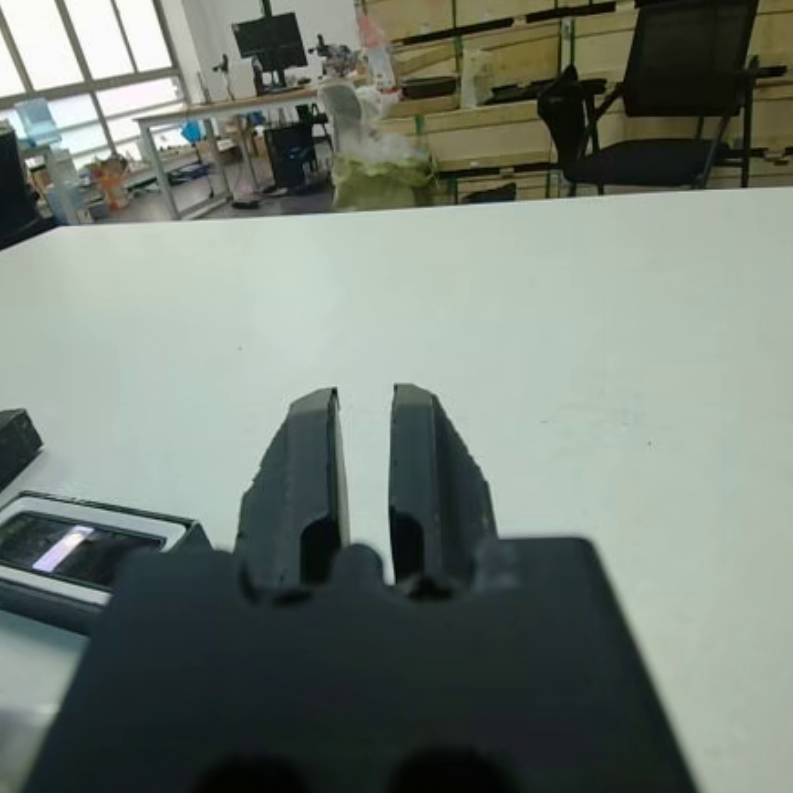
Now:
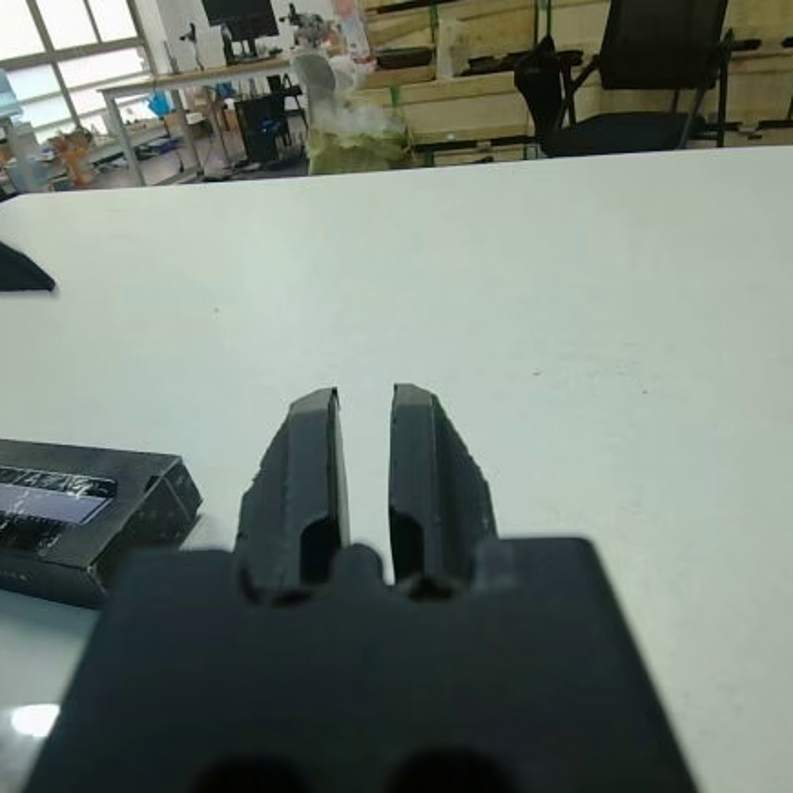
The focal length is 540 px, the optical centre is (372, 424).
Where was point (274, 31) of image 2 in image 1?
[303, 62]
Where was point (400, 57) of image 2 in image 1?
[425, 87]
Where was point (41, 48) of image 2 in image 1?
[80, 78]
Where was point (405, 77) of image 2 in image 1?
[430, 106]
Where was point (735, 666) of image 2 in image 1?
[725, 722]
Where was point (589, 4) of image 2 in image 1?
[613, 33]
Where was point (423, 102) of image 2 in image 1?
[447, 131]
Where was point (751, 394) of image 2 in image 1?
[756, 447]
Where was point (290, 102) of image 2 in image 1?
[318, 129]
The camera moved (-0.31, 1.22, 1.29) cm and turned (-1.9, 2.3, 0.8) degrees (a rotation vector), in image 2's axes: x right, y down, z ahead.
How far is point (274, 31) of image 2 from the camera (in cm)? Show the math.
Match in image 1: (303, 62)
Lens distortion: small
Without the rotation = (303, 62) rotated by (1.9, -2.3, -0.8) degrees = (274, 34)
Disparity in y = 34 - 31 = 3 px, too small to triangulate
Estimated depth ≈ 337.6 cm
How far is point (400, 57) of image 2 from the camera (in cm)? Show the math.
Match in image 1: (425, 87)
Lens distortion: small
Without the rotation = (425, 87) rotated by (1.9, -2.3, -0.8) degrees = (399, 62)
Disparity in y = 62 - 57 = 5 px, too small to triangulate
Estimated depth ≈ 281.6 cm
